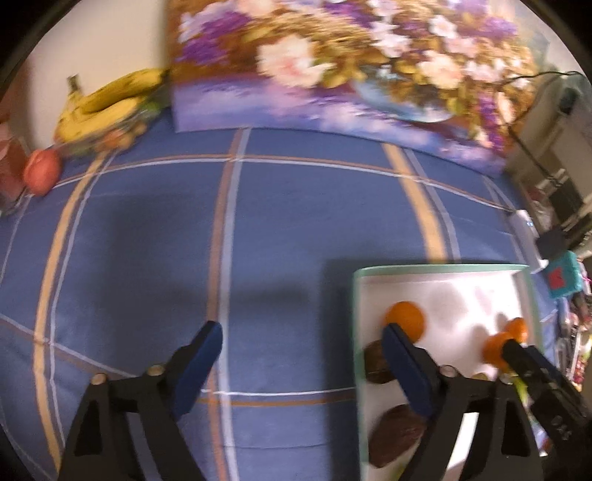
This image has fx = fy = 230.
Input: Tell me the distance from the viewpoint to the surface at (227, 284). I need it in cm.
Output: 17.4 cm.
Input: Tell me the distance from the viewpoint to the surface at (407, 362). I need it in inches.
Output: 3.1 in.
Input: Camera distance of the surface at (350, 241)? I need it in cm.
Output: 20.4 cm.
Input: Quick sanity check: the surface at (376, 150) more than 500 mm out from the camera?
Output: No.
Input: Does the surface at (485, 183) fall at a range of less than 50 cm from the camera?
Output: Yes.
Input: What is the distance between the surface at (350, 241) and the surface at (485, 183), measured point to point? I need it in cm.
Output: 35.7 cm.
